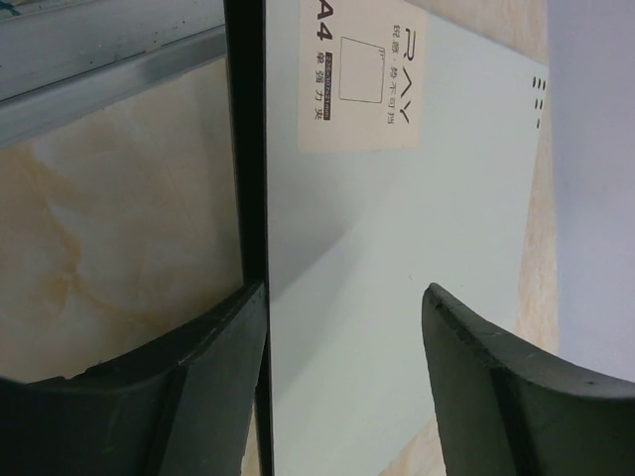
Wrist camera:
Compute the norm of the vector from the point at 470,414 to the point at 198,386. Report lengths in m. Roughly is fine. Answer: 0.06 m
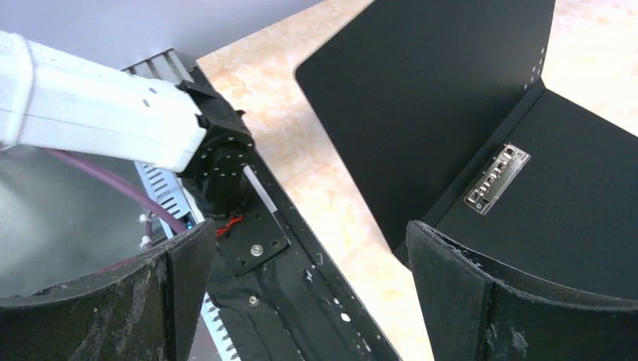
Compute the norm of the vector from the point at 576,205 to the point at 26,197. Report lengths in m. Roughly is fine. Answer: 0.69 m
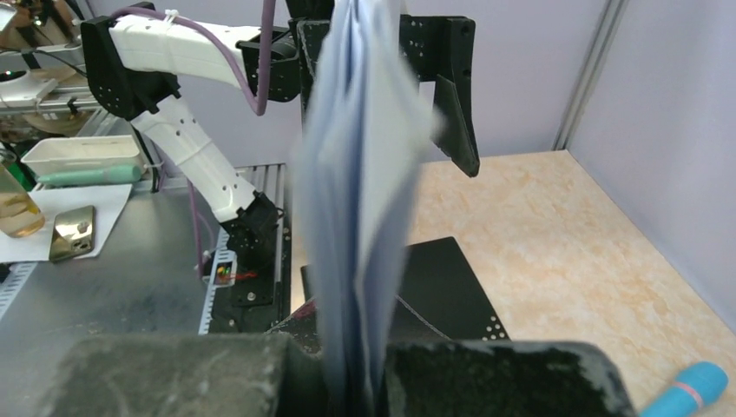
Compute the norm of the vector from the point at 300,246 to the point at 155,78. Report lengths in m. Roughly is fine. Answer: 0.38 m
